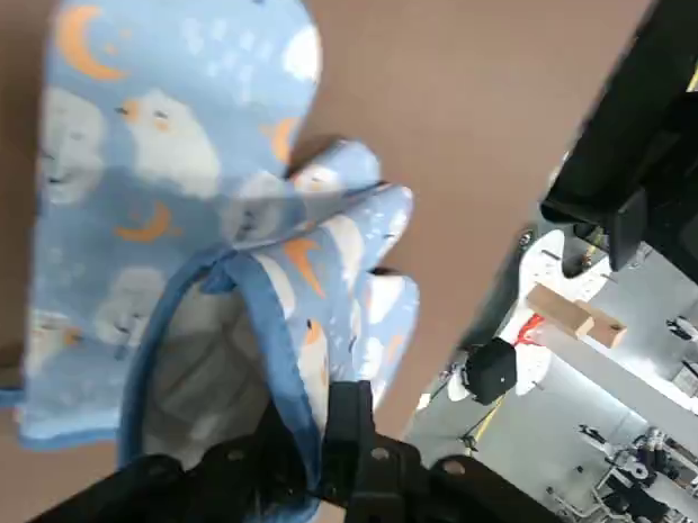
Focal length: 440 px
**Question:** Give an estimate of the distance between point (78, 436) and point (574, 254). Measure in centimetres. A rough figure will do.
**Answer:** 217 centimetres

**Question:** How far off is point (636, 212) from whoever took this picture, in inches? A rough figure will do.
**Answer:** 32 inches

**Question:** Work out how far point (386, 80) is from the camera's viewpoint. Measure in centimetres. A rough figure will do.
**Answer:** 26 centimetres

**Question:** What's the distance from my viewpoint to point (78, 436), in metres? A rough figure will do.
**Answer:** 0.24 metres

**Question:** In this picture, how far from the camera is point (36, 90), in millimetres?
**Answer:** 175 millimetres

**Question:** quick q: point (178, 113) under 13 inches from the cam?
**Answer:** yep

